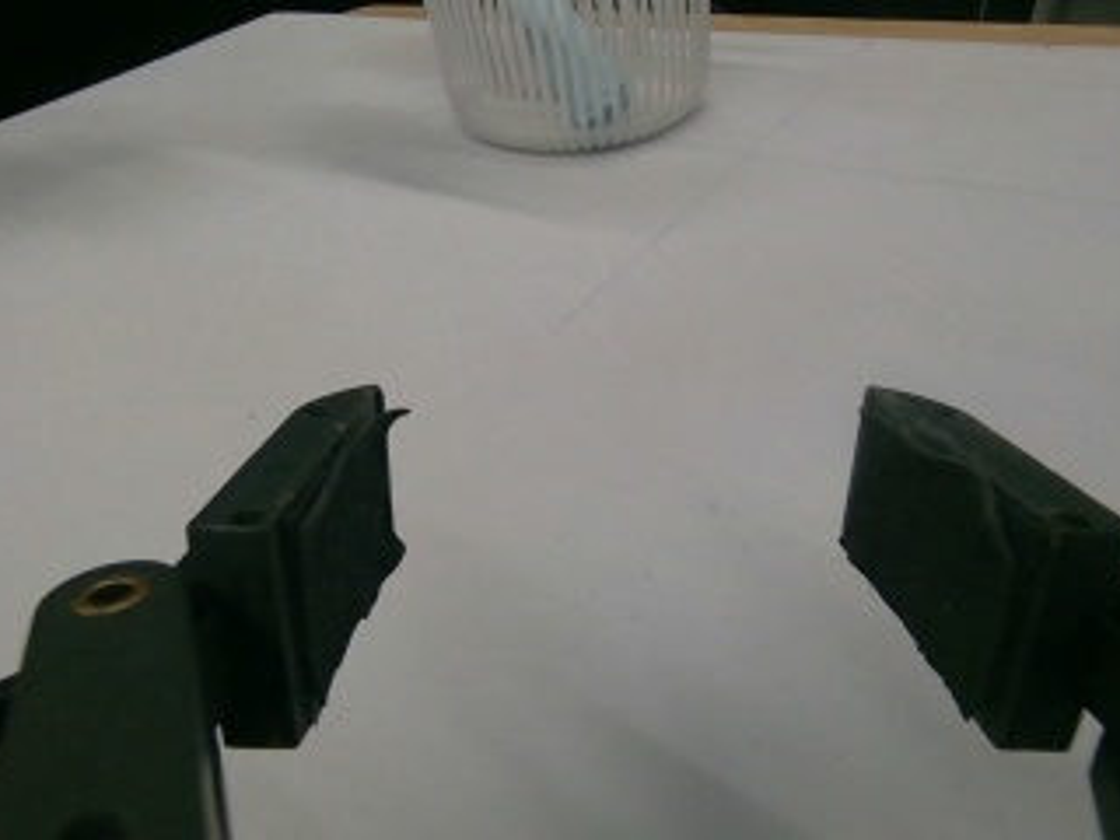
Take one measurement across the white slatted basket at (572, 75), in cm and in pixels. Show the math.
Real span: about 11.5 cm
Edge pixels: (446, 75), (705, 75)
Span in the image = 705 - 446 = 259 px
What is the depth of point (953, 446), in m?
0.082
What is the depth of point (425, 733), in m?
0.143
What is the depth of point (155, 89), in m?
0.514
